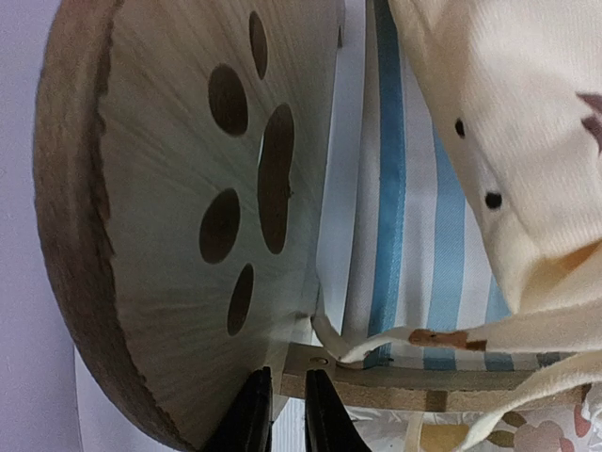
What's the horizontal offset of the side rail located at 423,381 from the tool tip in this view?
Right 6.7 cm.
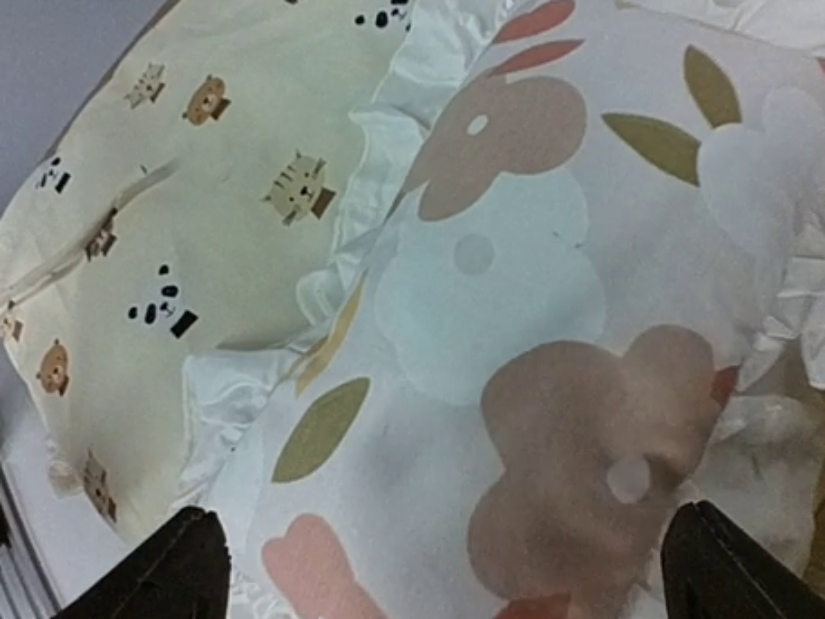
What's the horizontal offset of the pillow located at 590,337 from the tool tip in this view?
Right 3.1 cm.
